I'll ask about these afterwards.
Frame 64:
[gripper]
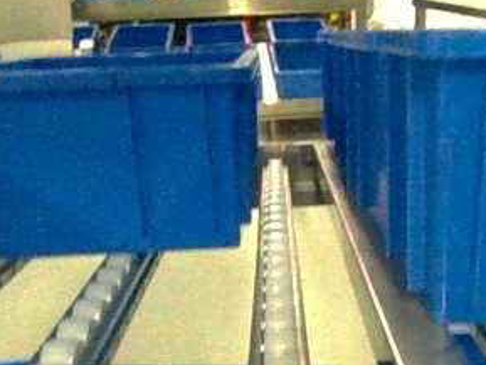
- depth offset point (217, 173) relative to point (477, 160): 27.1 centimeters.
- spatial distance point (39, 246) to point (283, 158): 47.1 centimeters.
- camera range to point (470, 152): 35.7 centimeters.
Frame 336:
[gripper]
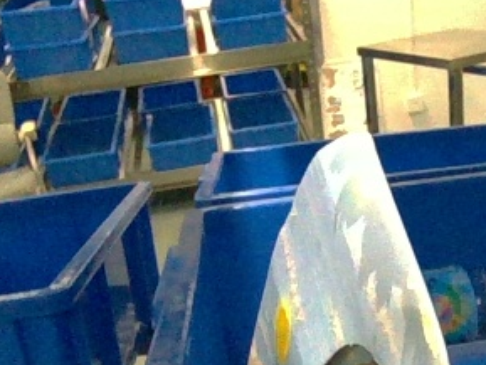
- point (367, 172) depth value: 10.7 centimeters.
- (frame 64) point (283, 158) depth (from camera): 103.9 centimeters.
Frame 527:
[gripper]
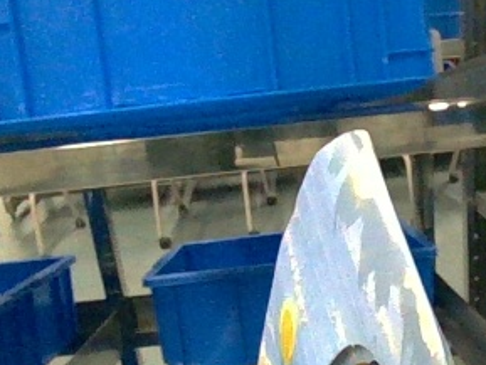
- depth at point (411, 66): 54.7 centimeters.
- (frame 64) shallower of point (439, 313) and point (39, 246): Point (439, 313).
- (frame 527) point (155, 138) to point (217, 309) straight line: 55.9 centimeters.
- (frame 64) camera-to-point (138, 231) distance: 64.3 centimeters.
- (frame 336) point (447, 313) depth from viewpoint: 54.1 centimeters.
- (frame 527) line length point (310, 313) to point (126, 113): 44.9 centimeters.
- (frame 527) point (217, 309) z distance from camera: 106.7 centimeters.
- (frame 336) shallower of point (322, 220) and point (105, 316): Point (322, 220).
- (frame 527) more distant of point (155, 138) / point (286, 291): Point (155, 138).
